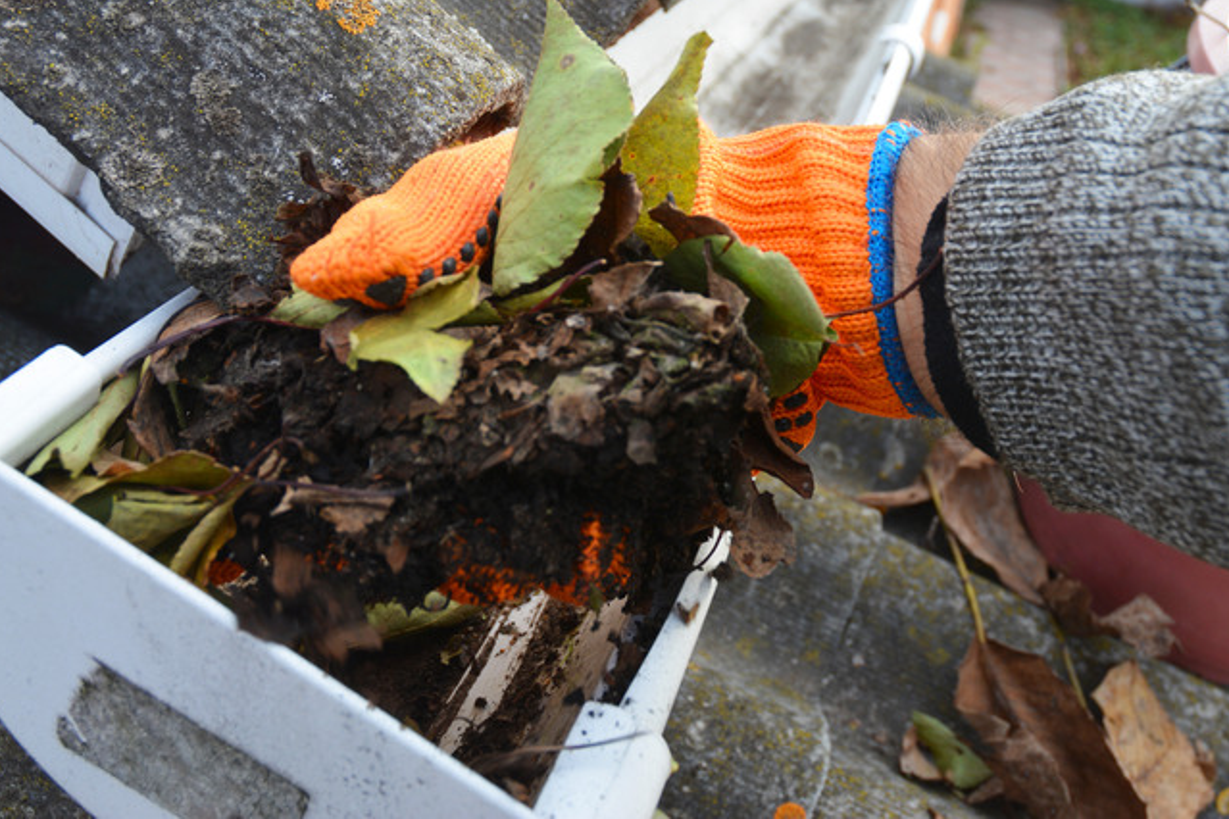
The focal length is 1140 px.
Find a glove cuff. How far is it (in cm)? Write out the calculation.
Position in the image: (818, 235)
Endpoints: (776, 127), (899, 416)
Size in the image = sqrt((899 - 776)^2 + (416 - 127)^2) = 314 px
Real size ≈ 9.9 cm
Depth = focal length * real size / size in the image = 1140 * 9.9 / 314 = 35.9 cm
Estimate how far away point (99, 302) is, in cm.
46.6
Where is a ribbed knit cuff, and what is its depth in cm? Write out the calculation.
Position in the image: (947, 339)
Endpoints: (939, 200), (972, 443)
Size in the image = sqrt((972 - 939)^2 + (443 - 200)^2) = 245 px
Real size ≈ 7.2 cm
Depth = focal length * real size / size in the image = 1140 * 7.2 / 245 = 33.5 cm
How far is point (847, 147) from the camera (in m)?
0.368
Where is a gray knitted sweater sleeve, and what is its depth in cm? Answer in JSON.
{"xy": [1216, 316], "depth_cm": 26.9}
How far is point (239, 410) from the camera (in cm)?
29.6
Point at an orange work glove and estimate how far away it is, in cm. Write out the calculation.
Position in the image: (731, 187)
Endpoints: (299, 256), (887, 256)
Size in the image = 887 - 299 = 588 px
Real size ≈ 18.2 cm
Depth = focal length * real size / size in the image = 1140 * 18.2 / 588 = 35.3 cm
